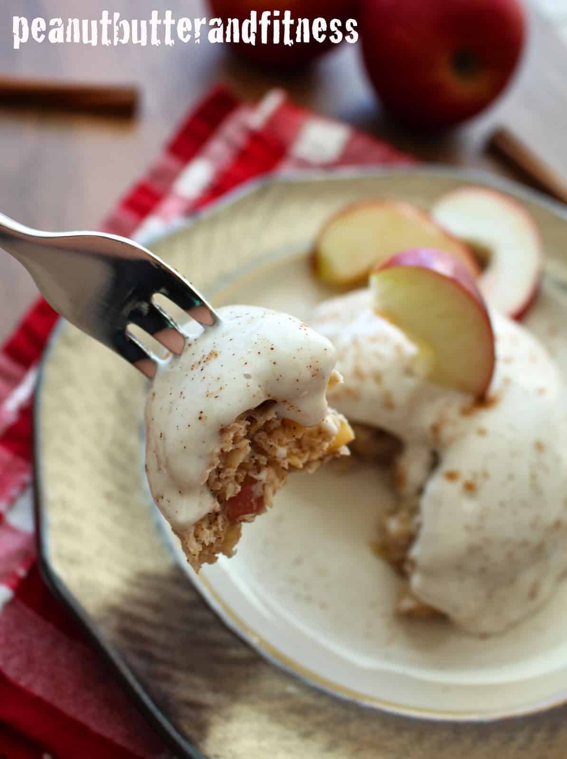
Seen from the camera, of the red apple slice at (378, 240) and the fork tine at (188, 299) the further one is the red apple slice.
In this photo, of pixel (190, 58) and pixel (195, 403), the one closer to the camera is pixel (195, 403).
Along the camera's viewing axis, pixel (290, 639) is 374 millimeters out.
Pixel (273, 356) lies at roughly 309 millimeters from the camera.
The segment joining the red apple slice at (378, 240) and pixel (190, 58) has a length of 141 millimeters.
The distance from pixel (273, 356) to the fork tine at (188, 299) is 30 millimeters.
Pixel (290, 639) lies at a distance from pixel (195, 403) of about 103 millimeters.
